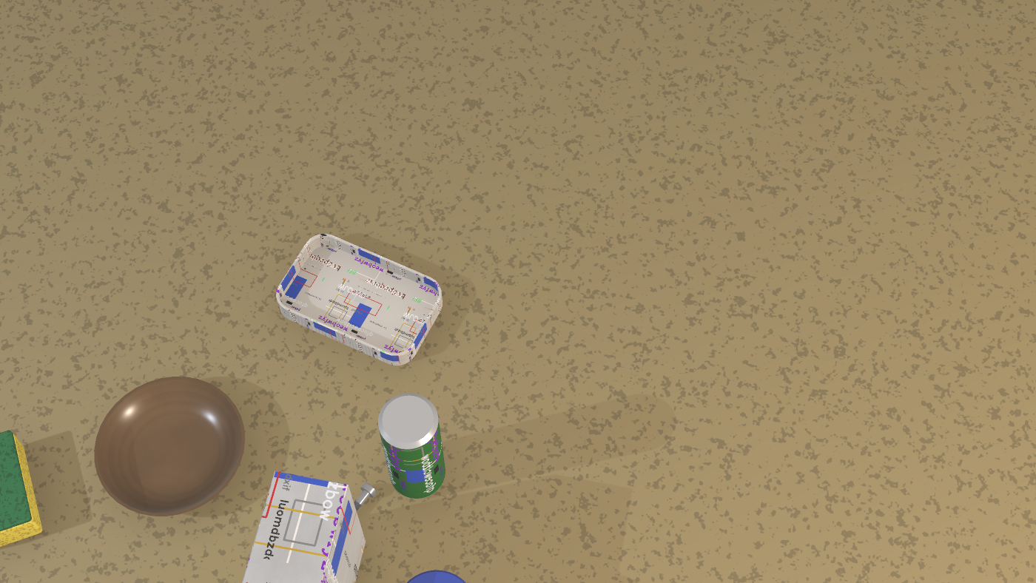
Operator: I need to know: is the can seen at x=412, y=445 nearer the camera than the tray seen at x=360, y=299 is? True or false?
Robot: true
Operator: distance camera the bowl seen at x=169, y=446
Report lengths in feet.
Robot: approx. 4.5 ft
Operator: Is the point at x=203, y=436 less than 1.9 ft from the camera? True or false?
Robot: false
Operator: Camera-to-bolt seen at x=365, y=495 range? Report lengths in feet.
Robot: approx. 4.4 ft
